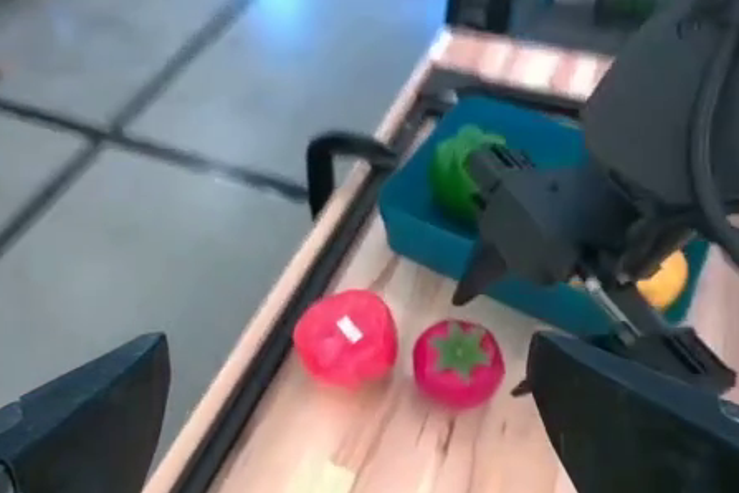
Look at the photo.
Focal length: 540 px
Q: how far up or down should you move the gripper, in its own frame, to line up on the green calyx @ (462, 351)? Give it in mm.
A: down by 132
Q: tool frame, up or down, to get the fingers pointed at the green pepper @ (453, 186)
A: down
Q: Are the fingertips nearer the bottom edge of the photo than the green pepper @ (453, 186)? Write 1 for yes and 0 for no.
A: 1
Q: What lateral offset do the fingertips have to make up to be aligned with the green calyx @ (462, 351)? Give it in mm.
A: right by 105
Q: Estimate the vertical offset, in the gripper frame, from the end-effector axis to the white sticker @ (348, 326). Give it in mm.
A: down by 124
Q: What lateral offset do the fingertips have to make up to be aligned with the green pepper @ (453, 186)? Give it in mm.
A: right by 132
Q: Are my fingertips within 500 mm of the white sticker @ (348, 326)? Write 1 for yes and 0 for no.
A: 1
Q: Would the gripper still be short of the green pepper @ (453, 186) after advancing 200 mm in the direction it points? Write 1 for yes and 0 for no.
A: 1
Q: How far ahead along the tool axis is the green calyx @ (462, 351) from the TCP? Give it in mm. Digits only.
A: 242
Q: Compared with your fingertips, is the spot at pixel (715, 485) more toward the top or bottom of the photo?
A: bottom
